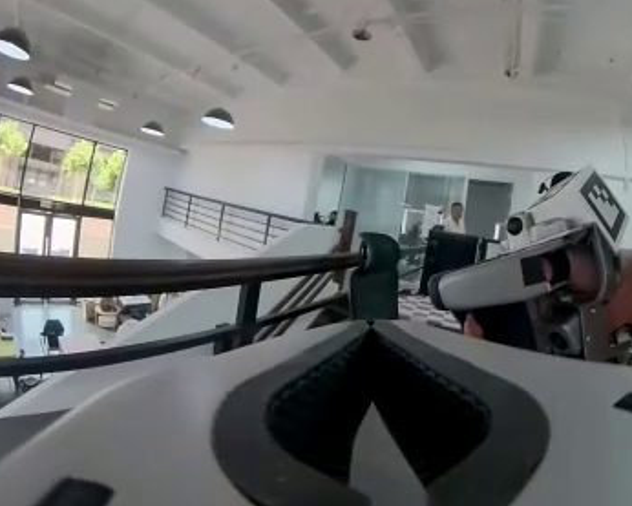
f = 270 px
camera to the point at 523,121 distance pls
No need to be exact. 253 cm
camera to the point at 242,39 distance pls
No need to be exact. 362 cm
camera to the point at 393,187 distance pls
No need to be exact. 534 cm
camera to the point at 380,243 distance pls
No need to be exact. 120 cm
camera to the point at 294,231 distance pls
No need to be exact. 331 cm
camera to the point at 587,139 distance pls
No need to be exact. 209 cm
